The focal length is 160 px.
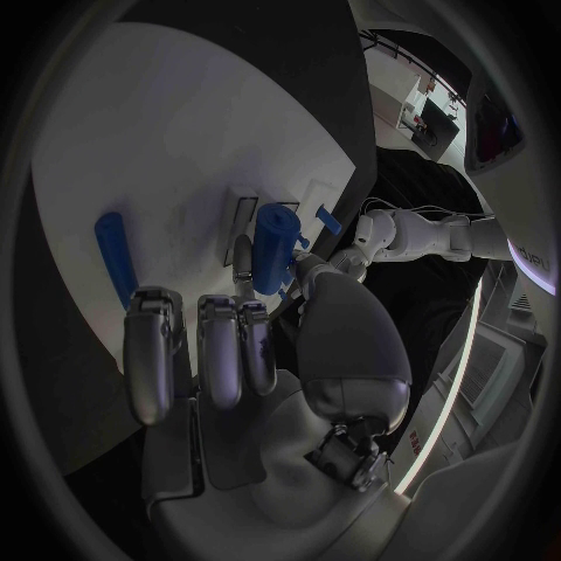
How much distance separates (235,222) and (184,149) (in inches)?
2.21

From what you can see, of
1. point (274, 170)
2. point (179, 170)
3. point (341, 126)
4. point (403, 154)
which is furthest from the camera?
point (403, 154)

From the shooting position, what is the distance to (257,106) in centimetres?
7.6

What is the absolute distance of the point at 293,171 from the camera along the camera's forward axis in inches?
5.62

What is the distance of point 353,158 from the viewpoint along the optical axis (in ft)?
0.78

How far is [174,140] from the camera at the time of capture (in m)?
0.06

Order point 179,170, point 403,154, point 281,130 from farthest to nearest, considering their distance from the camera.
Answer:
point 403,154
point 281,130
point 179,170

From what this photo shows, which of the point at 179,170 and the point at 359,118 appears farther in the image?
the point at 359,118

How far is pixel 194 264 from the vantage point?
0.12m

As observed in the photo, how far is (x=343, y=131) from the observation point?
0.16m

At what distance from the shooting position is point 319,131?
0.429 ft

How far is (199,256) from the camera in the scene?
0.12 meters

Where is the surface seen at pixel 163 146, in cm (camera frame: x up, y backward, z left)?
(5.1, -5.3, 5.4)

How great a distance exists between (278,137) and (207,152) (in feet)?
0.19

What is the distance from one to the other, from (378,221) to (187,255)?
0.43 meters

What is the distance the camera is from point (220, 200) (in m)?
0.10

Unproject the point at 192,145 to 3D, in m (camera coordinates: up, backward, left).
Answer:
(0.057, -0.065, 0.044)

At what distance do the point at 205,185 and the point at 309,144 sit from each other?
0.356 ft

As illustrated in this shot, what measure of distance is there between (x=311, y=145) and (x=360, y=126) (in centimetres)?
13.9

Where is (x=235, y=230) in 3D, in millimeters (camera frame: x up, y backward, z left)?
(30, -118, 32)

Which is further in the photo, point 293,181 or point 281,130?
point 293,181

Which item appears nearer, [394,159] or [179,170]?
[179,170]

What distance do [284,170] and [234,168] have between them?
0.06m
